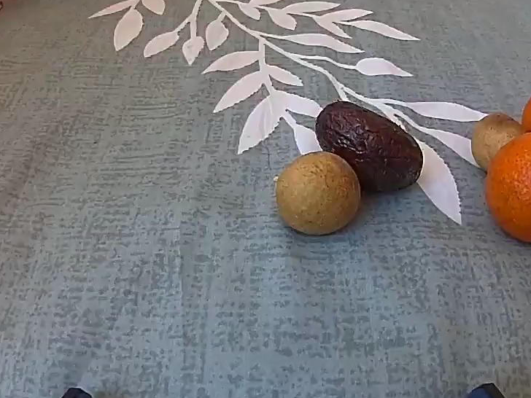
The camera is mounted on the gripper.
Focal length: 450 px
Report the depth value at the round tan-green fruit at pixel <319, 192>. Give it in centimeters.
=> Looks like 13.1cm.
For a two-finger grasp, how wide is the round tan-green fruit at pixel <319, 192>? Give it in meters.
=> The round tan-green fruit at pixel <319, 192>: about 0.026m.
